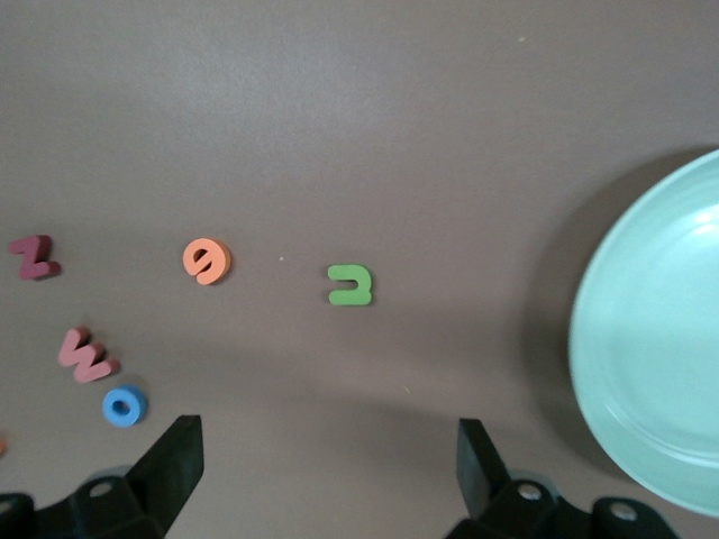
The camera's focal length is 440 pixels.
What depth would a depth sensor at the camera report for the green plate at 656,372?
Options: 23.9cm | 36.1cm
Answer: 23.9cm
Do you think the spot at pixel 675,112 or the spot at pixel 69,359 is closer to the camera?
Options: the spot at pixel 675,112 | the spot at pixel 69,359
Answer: the spot at pixel 675,112
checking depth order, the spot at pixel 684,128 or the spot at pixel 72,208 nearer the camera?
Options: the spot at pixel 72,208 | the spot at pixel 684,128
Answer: the spot at pixel 684,128
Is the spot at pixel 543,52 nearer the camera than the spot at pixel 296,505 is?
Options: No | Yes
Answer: Yes
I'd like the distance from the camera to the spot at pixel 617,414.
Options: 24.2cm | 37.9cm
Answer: 24.2cm
